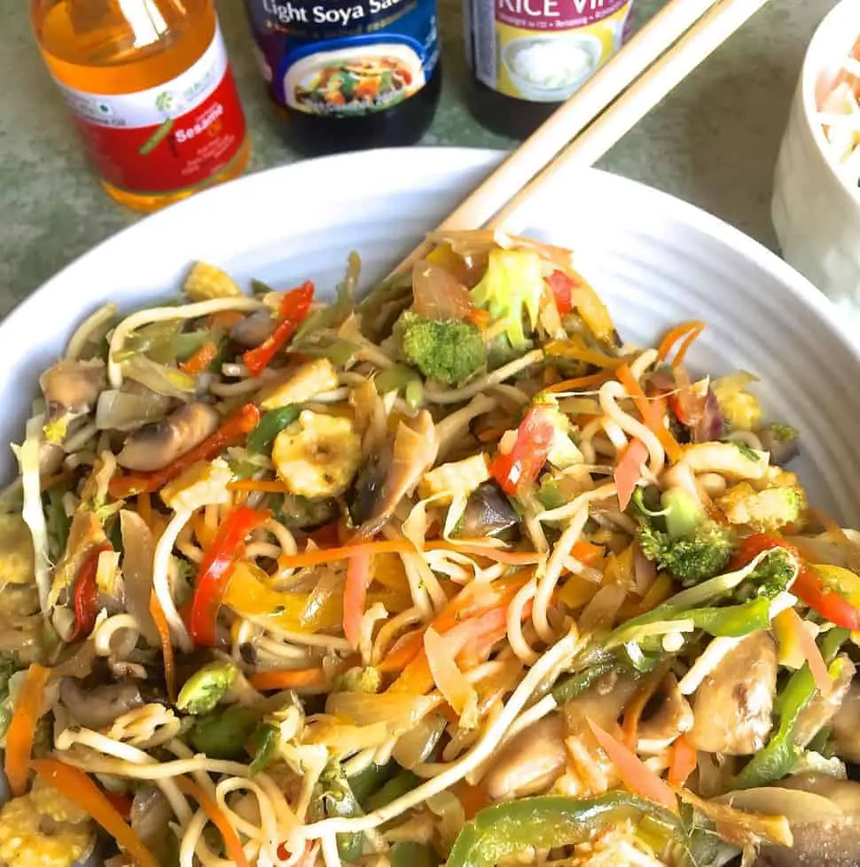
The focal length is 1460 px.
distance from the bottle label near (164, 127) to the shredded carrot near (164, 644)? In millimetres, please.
178
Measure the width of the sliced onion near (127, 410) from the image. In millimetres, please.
12
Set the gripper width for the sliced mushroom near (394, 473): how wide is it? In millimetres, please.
15
